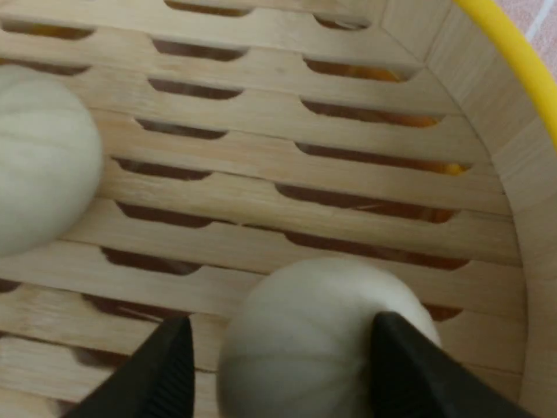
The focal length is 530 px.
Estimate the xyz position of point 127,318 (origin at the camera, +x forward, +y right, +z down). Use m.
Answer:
(0.152, -0.044, 0.032)

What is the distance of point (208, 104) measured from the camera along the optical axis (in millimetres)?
170

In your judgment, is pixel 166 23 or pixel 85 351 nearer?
pixel 85 351

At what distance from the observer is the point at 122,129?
0.552 feet

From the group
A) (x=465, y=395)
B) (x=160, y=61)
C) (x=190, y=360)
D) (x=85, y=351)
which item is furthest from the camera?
(x=160, y=61)

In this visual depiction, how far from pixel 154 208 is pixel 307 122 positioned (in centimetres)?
5.5

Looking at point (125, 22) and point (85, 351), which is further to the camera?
point (125, 22)

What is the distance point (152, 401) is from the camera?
0.083 m

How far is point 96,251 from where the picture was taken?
15.8 centimetres

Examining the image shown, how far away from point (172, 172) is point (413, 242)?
7.7 cm

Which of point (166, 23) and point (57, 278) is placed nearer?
point (57, 278)

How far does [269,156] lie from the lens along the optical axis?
6.48 inches

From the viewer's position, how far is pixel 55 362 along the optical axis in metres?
0.148

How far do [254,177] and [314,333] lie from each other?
6.2cm

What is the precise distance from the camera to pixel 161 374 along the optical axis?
0.294 feet

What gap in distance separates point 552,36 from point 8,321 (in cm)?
21.2

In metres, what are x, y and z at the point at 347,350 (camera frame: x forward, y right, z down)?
(0.114, 0.015, 0.031)

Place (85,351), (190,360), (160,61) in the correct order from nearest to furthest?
(190,360) < (85,351) < (160,61)

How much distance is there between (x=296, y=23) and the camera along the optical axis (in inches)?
6.93

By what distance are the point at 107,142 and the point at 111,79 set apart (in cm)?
2.2

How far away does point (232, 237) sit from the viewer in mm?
158

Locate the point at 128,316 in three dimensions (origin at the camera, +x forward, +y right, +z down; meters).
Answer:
(0.153, -0.044, 0.032)

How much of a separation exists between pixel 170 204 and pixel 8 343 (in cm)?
6.1
